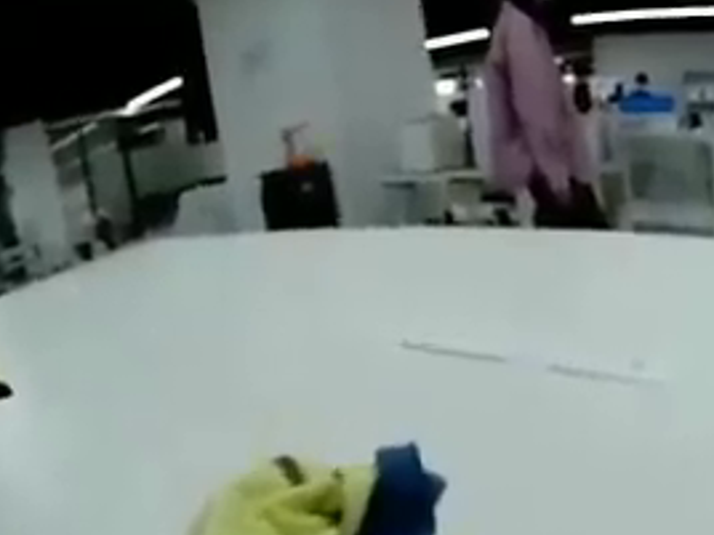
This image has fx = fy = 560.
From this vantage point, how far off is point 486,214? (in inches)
around 128.9 inches
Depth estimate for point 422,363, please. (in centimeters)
around 56.5 centimeters
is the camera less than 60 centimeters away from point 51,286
no
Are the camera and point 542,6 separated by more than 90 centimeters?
yes
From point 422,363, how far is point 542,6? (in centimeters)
around 169.2 centimeters
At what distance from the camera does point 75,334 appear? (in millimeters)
around 927 millimeters
